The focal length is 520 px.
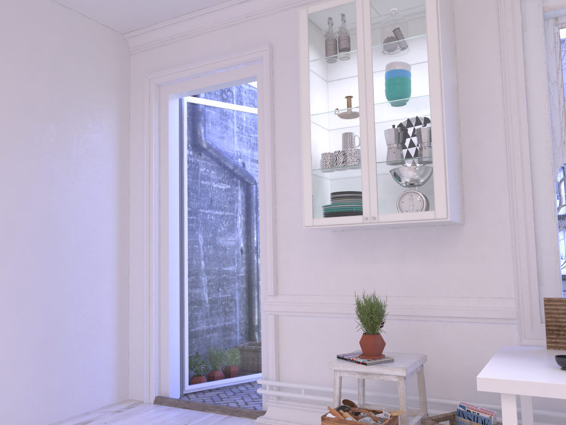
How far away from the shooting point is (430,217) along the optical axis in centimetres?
261

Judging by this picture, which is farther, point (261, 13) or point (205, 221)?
point (205, 221)

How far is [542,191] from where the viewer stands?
2.76m

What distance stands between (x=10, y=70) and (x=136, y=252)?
1.57 metres

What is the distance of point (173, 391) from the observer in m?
3.97

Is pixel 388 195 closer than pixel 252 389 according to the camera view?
Yes

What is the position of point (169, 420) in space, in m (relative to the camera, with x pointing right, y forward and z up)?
(-0.76, 3.49, -1.40)

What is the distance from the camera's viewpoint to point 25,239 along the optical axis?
3.40 meters

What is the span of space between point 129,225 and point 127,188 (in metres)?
0.30

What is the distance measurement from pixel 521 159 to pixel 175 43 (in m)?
2.70

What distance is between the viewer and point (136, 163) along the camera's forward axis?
420 centimetres

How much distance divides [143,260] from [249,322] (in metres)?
1.07

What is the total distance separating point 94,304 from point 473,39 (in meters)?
3.12

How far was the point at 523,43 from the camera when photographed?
112 inches

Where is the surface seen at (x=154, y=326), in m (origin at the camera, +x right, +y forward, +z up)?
(-0.99, 3.98, -0.87)

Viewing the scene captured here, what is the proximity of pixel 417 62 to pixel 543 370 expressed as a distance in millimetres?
1594

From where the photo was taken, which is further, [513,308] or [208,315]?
[208,315]

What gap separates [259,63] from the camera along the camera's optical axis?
147 inches

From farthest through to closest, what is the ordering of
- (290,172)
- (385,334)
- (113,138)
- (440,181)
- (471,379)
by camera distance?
(113,138) → (290,172) → (385,334) → (471,379) → (440,181)

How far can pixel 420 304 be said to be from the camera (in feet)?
9.81

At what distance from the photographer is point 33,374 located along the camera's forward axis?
11.1ft

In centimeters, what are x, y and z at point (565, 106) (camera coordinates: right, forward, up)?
(155, 283, 58)

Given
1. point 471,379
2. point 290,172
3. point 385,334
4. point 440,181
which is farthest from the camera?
point 290,172
